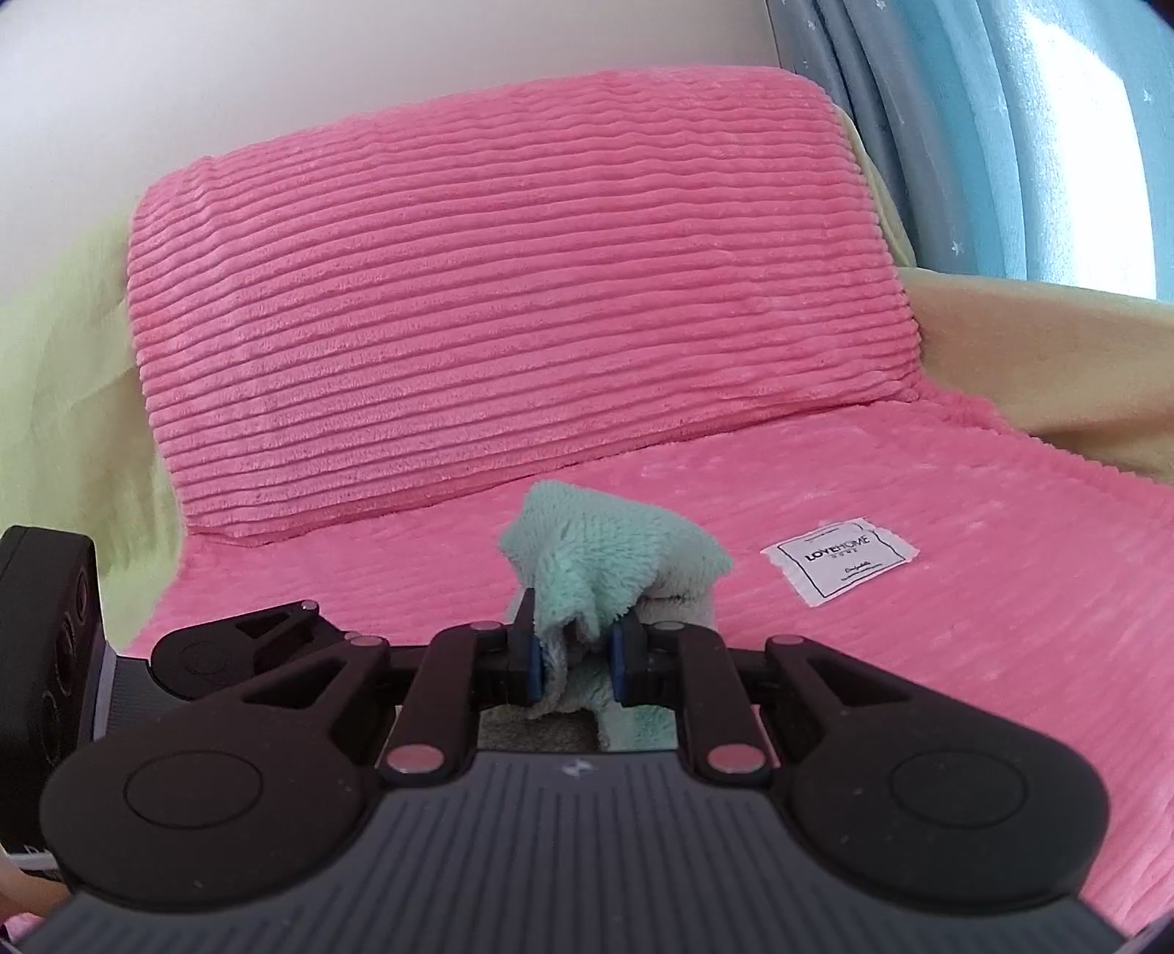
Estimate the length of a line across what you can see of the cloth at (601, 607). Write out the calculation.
True size ≈ 5.0 cm
Endpoints: (575, 711), (629, 501)
Size in the image = √((629 - 575)² + (711 - 501)²) = 217 px
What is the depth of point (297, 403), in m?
0.481
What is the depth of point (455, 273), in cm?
48.8
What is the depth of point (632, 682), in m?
0.095
